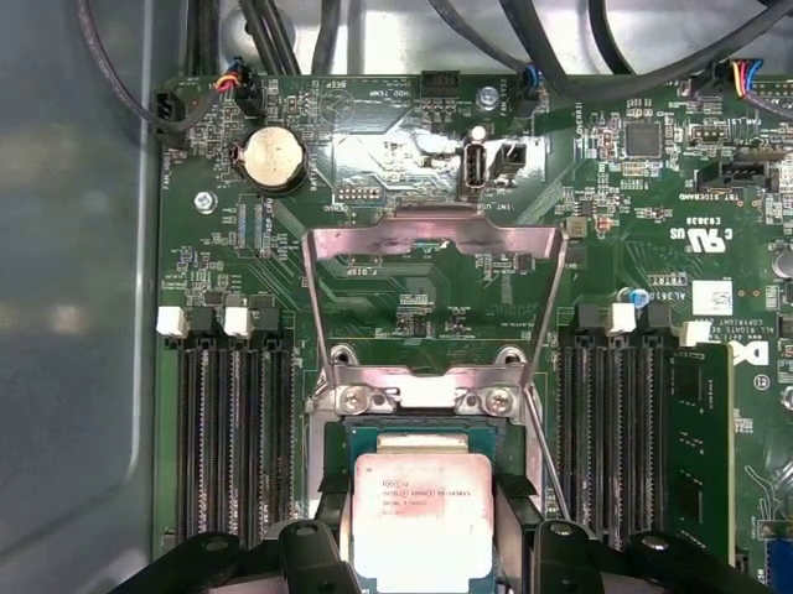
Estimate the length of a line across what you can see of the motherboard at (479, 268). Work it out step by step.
Actual size ≈ 13.8 cm
Opposite edges: (472, 497), (485, 74)
Size in the image = √((485 − 472)² + (497 − 74)²) = 423 px
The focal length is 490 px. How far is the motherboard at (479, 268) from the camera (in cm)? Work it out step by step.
Distance = focal length × actual size / size in the image = 490 × 13.8 / 423 = 16.0 cm
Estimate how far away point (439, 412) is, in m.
0.159
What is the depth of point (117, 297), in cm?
14.8
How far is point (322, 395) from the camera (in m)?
0.161
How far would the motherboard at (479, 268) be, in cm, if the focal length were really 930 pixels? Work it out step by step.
Distance = focal length × actual size / size in the image = 930 × 13.8 / 423 = 30.3 cm
